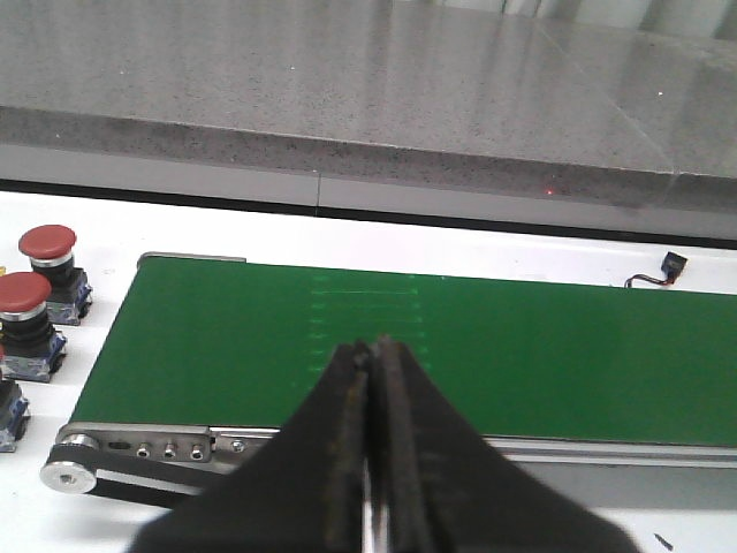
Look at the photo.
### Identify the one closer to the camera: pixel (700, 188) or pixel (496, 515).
Pixel (496, 515) is nearer.

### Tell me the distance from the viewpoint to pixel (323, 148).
It's about 570 millimeters away.

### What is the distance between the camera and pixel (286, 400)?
That's 337 millimeters.

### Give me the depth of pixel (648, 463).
Around 355 millimeters.

